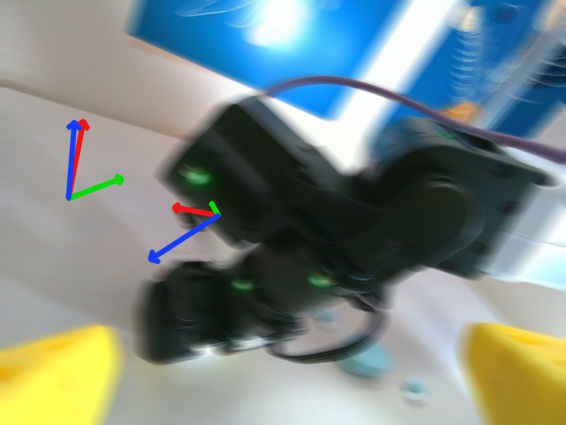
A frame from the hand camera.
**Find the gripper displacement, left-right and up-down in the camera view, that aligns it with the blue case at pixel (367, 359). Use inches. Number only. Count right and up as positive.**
3.6, -9.6

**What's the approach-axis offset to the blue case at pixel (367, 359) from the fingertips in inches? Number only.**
8.3

